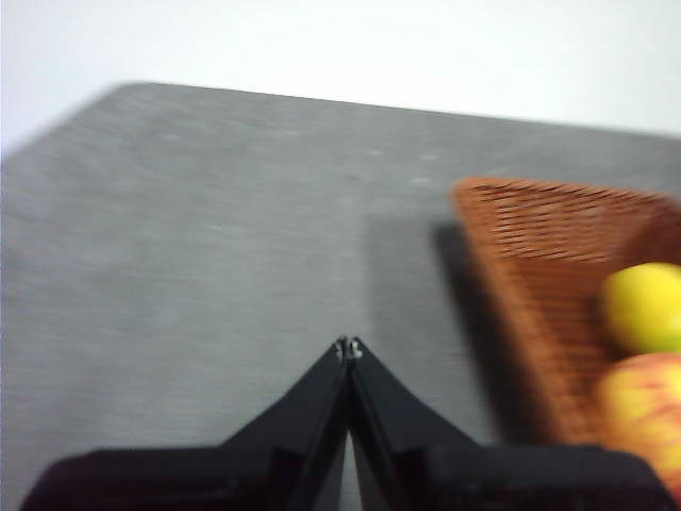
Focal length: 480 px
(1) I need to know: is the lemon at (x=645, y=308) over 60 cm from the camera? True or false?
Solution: False.
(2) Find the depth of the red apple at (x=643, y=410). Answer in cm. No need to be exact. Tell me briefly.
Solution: I'd estimate 22 cm.
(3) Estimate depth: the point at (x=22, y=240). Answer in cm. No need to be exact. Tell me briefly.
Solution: 34 cm.
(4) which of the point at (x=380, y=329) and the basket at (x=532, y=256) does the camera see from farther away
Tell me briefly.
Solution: the basket at (x=532, y=256)
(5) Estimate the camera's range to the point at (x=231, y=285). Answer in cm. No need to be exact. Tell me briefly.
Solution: I'd say 33 cm.
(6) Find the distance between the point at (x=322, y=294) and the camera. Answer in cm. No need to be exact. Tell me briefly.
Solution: Looks like 34 cm.
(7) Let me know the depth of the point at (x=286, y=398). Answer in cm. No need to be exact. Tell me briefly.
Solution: Maybe 10 cm.
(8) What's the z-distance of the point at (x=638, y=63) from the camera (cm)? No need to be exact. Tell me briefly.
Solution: The camera is 72 cm from the point at (x=638, y=63).
